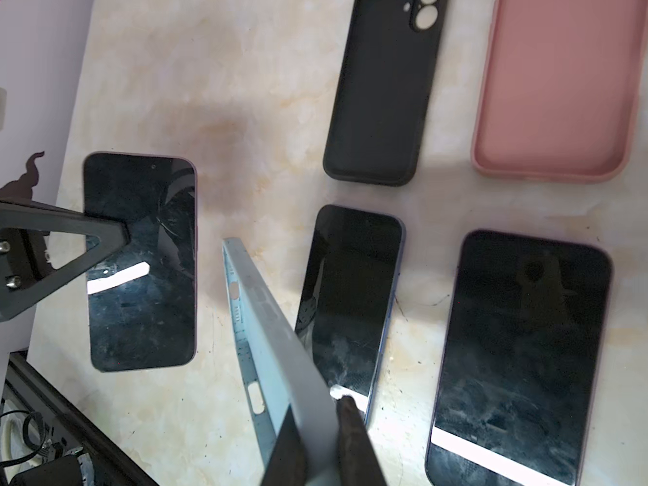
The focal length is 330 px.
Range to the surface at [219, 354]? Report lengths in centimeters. 30.9 cm
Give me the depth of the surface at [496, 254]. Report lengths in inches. 7.4 in
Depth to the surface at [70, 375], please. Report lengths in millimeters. 452 mm
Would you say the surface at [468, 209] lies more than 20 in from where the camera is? no
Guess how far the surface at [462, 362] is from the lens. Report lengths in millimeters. 195 mm
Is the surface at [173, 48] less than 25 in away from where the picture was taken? yes
